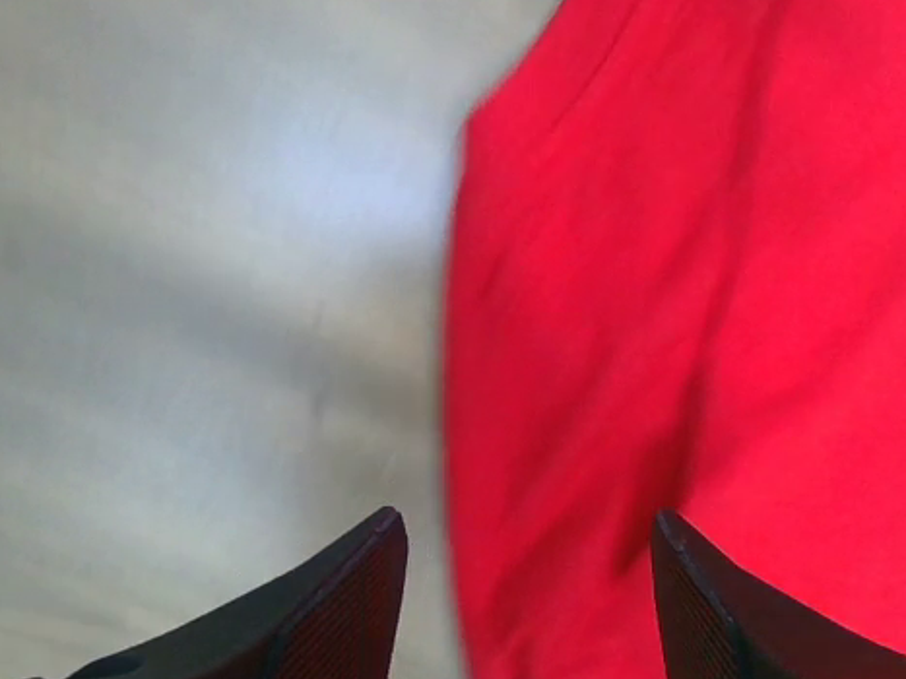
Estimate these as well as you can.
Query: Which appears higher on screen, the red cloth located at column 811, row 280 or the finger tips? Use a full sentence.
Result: The red cloth located at column 811, row 280 is higher in the photo.
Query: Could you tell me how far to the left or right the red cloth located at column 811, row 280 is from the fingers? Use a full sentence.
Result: The side offset from the fingertips to the red cloth located at column 811, row 280 works out to 8.5 cm right.
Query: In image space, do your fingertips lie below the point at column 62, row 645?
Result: No.
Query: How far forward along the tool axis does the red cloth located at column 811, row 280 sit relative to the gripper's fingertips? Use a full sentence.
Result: The remaining forward travel before the fingers are even with the red cloth located at column 811, row 280 is 10.2 cm.
